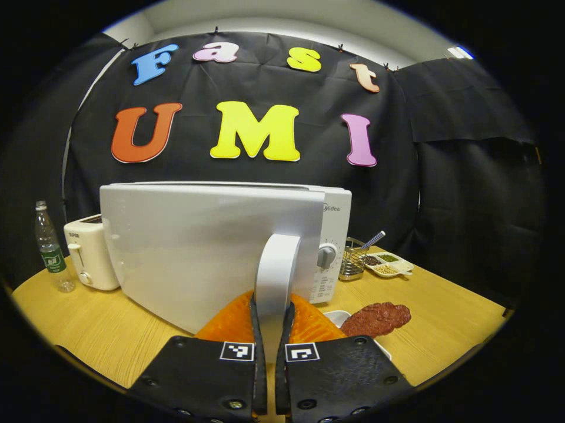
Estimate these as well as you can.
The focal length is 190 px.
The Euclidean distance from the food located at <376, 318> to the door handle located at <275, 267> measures 188 millimeters.
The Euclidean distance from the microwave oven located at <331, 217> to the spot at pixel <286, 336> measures 212 millimeters.
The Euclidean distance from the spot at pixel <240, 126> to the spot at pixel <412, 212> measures 940 millimeters.
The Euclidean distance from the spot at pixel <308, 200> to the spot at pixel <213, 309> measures 139 millimeters.
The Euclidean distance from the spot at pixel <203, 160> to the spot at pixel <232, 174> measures 126 millimeters.
